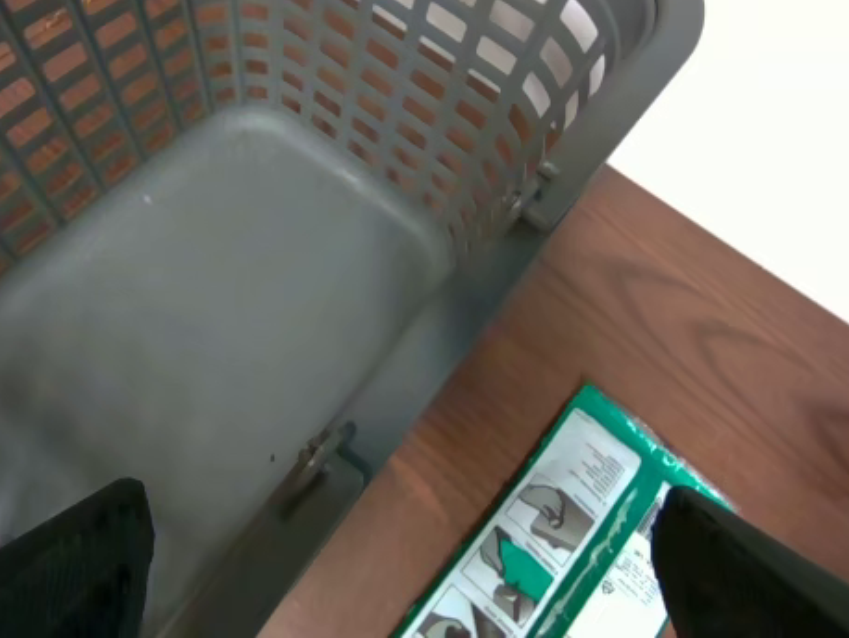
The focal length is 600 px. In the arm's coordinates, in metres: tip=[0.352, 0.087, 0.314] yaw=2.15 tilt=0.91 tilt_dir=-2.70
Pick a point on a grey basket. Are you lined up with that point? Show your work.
Grey basket: at (236, 249)
Where the gripper would land if lowered vertically: (311, 571)
Offset right in the picture ≈ -0.072 m
Offset up in the picture ≈ 0.219 m
Picture right, in the arm's axes = (cos(yaw), sin(yaw)) = (cos(2.15), sin(2.15)) = (-0.547, 0.837)
Picture up, in the arm's axes = (-sin(yaw), cos(yaw)) = (-0.837, -0.547)
Move = offset right · picture right + offset up · picture up = -0.072 · (-0.547, 0.837) + 0.219 · (-0.837, -0.547) = (-0.144, -0.180) m
Target = tip + move = (0.352, 0.087) + (-0.144, -0.180) = (0.208, -0.093) m
Distance to move = √((-0.144)² + (-0.180)²) = 0.231 m
Lined up (within 0.02 m)? 0.231 ≥ 0.02, so no
